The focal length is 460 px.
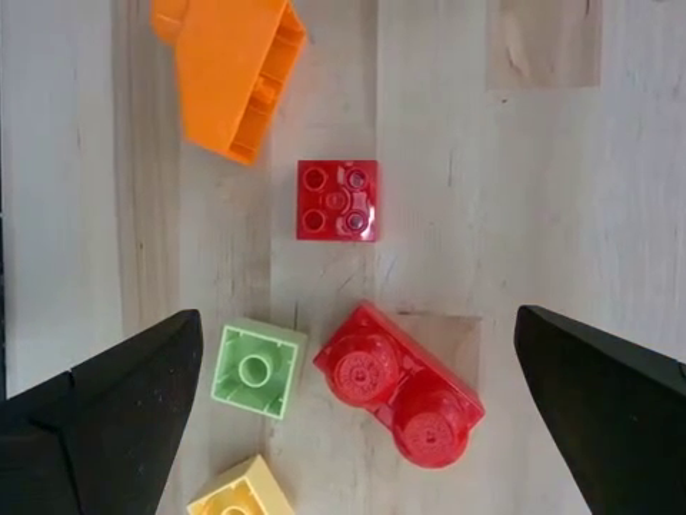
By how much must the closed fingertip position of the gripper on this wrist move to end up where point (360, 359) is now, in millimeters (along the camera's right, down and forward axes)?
(0, 18, 56)

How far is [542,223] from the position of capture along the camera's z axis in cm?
18.9

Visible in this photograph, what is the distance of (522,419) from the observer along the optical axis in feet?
0.634

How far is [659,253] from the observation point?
183 millimetres

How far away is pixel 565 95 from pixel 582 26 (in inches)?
1.06

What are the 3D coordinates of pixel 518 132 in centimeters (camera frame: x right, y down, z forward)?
(7.0, -5.0, 18.8)

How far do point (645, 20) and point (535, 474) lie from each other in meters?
0.183

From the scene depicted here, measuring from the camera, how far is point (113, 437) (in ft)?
0.223

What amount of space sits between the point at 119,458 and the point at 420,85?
0.173 meters

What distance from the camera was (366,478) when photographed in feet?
0.669

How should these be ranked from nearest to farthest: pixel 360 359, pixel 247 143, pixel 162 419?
pixel 162 419, pixel 360 359, pixel 247 143

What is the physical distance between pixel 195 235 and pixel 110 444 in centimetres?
15.1

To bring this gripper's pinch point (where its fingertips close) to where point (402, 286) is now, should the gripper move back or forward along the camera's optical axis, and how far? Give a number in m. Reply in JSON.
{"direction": "forward", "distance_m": 0.088}

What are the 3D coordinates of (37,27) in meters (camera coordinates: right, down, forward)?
(-0.147, -0.111, 0.217)

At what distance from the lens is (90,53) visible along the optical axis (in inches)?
8.41

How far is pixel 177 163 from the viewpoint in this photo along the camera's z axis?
0.688 feet

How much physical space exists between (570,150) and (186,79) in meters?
0.152

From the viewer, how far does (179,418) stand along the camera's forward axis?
9.2 centimetres

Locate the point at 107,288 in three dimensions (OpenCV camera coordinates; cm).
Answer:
(-11.2, 1.5, 21.8)

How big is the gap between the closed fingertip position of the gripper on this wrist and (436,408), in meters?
0.071

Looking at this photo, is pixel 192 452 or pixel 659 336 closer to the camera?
pixel 659 336

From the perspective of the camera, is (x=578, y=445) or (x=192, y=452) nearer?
(x=578, y=445)

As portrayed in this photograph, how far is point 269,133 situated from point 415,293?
0.307ft

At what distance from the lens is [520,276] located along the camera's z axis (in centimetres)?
19.1

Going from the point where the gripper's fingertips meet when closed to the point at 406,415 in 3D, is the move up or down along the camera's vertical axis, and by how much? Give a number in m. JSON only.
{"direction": "down", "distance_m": 0.038}

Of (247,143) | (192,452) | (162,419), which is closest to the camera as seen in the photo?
(162,419)
